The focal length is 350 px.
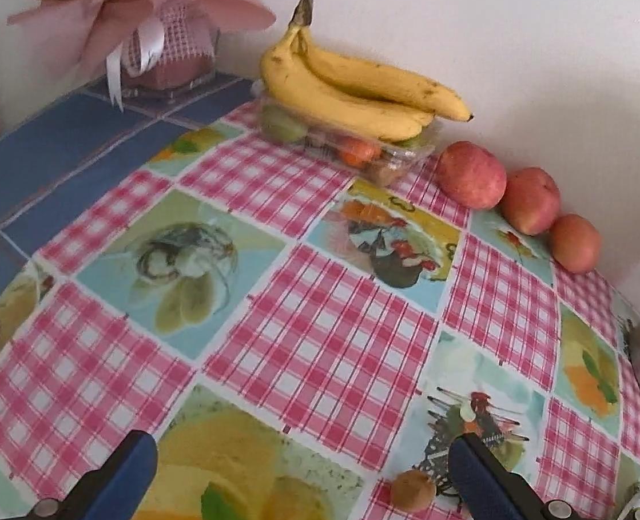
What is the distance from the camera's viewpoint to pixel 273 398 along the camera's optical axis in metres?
0.189

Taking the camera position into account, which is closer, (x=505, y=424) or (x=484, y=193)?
(x=505, y=424)

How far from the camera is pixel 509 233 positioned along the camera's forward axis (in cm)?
36.3

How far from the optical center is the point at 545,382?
0.792 ft

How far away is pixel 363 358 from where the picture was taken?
22.0 centimetres

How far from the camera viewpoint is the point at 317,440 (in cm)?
17.9

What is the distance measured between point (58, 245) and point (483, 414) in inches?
13.63

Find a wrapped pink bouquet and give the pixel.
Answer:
[134,2]

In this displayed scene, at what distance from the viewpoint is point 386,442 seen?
0.187 m

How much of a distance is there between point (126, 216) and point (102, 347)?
0.116 m

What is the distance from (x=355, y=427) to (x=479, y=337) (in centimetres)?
12.9

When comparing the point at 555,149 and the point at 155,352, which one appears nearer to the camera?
the point at 155,352

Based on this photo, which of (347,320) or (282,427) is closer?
(282,427)

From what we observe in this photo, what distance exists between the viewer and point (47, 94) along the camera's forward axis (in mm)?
357

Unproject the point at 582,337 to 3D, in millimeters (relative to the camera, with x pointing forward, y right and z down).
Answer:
(286, 276, 64)

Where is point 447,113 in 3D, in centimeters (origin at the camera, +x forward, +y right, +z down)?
(32.6, 13.1, -15.6)

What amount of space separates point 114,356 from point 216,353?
6.5cm

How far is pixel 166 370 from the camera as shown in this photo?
18.3 centimetres
